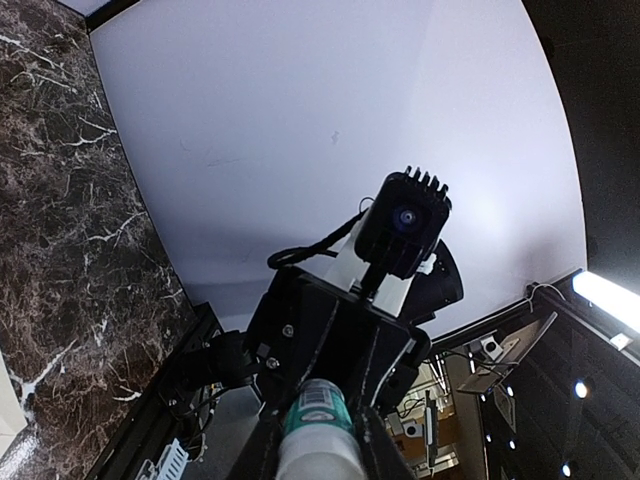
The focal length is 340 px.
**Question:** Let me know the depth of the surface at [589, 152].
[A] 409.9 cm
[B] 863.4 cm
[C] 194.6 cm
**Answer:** [C]

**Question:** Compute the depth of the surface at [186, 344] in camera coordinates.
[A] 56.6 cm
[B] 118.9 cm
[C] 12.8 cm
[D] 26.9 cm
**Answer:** [A]

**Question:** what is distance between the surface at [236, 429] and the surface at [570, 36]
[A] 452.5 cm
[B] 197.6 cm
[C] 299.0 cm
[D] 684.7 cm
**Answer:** [C]

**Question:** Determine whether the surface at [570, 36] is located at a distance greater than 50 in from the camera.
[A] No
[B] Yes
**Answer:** [B]

